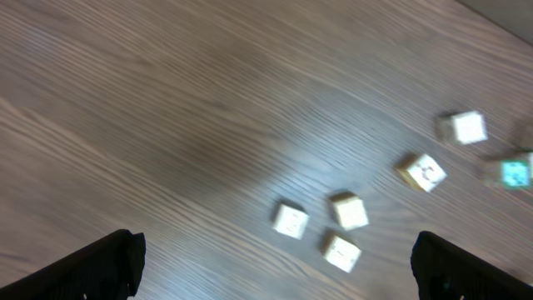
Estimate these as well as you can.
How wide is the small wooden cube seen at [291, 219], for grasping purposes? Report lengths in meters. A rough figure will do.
Maybe 0.04 meters.
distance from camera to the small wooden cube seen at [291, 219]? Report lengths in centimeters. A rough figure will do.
Close to 31 centimeters.
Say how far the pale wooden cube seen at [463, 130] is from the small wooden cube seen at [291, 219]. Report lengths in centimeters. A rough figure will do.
Just about 22 centimeters.
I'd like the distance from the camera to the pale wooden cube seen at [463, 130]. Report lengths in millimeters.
Roughly 305 millimeters from the viewpoint.
